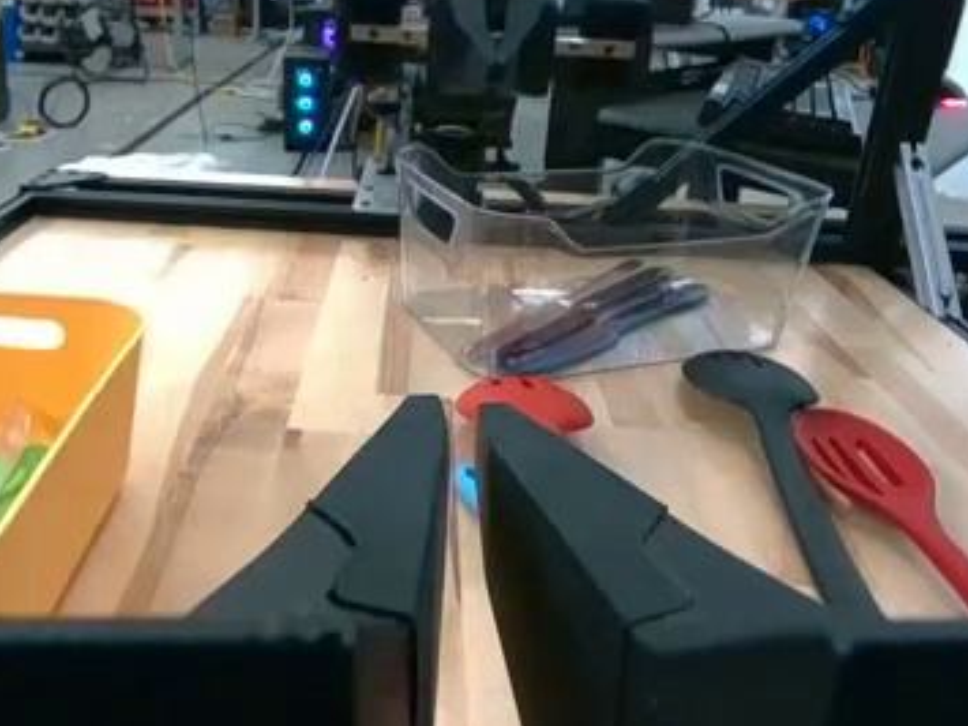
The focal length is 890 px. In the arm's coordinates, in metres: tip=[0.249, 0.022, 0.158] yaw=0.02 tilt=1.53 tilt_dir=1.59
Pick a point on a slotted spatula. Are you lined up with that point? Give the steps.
Slotted spatula: at (860, 459)
Where the gripper would land, going straight down: below the image
Gap right in the image ~ 0.236 m
Gap up in the image ~ 0.278 m
Image right, in the arm's axes = (cos(yaw), sin(yaw)) = (cos(0.02), sin(0.02)) = (1.000, 0.020)
Image up, in the arm's axes = (-sin(yaw), cos(yaw)) = (-0.020, 1.000)
Move = gap right * image right + gap up * image up = 0.236 * (1.000, 0.020) + 0.278 * (-0.020, 1.000) = (0.230, 0.283) m
Target = tip + move = (0.249, 0.022) + (0.230, 0.283) = (0.479, 0.305) m
Length of the move = sqrt(0.230**2 + 0.283**2) = 0.365 m
Lined up (within 0.02 m)? 0.365 >= 0.02, so no
